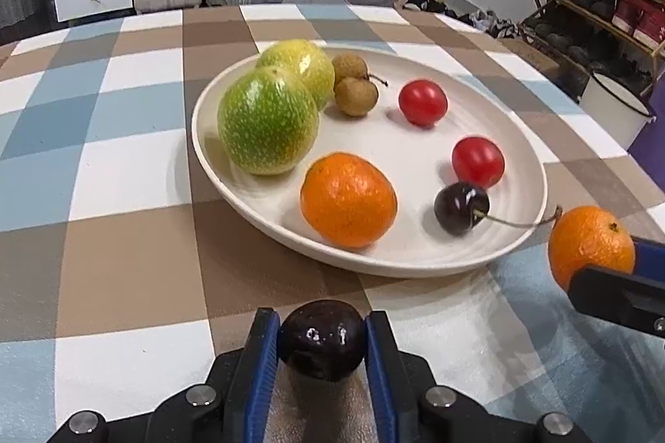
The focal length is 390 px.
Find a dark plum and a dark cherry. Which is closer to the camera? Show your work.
Dark plum: pixel (323, 338), depth ≈ 11.2 cm
Dark cherry: pixel (461, 203), depth ≈ 17.3 cm
Depths: 11.2 < 17.3
Answer: dark plum
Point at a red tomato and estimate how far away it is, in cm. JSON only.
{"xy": [479, 163], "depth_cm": 19.7}
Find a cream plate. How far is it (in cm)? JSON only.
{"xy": [412, 154], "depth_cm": 22.9}
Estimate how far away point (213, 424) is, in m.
0.07
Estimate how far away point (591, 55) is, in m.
1.12
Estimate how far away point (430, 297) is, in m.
0.17
